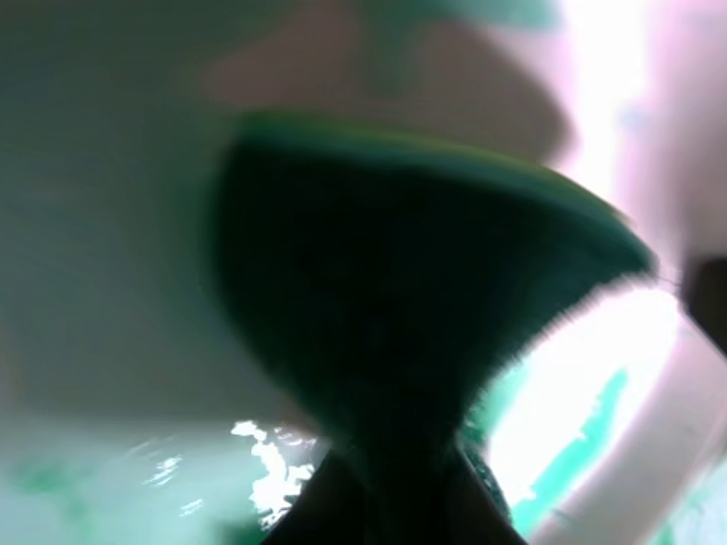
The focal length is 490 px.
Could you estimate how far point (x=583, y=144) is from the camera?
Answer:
Roughly 4.0 inches
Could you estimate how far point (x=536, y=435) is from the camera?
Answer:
Roughly 5.3 inches
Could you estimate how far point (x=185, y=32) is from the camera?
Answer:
Roughly 2.9 inches
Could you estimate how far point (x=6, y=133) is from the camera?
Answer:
Roughly 2.9 inches
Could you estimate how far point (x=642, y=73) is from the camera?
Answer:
Roughly 3.8 inches
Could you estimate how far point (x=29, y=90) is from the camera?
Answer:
Roughly 2.9 inches
